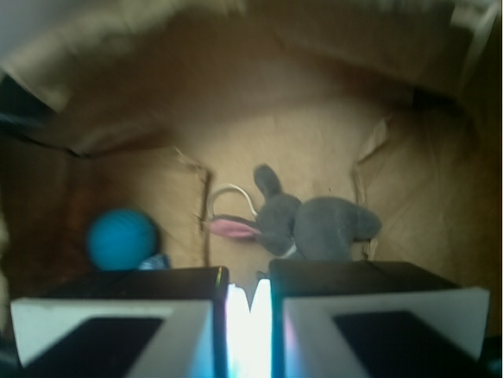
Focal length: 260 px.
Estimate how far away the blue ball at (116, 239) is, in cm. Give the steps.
Physical size ~ 4.0 cm
Opposite edges: (87, 239), (156, 239)
Size in the image = 156 - 87 = 69 px
Distance from the camera = focal length * physical size / size in the image = 260 * 4.0 / 69 = 15.1 cm
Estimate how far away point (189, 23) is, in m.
0.099
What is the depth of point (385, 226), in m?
0.156
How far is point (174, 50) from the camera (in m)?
0.124
